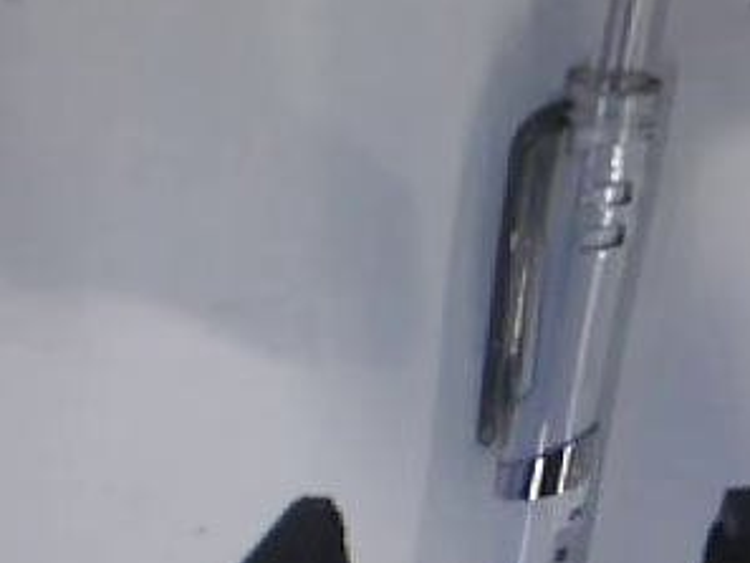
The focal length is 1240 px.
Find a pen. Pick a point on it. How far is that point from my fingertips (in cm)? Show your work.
Where the fingertips would meet: at (515, 529), depth ~ 12.1 cm
Pen: at (582, 167), depth ~ 13.9 cm
Ahead = object depth - fingertip depth = 13.9 - 12.1 = 1.8 cm
Right of the fingertips ~ 0.7 cm
Down from the fingertips ~ -3.7 cm
Total distance = sqrt(ahead**2 + right**2 + down**2) = sqrt(1.8**2 + 0.7**2 + (-3.7)**2) = 4.2 cm
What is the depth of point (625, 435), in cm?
15.7
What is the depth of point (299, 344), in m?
0.155
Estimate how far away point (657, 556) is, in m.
0.162
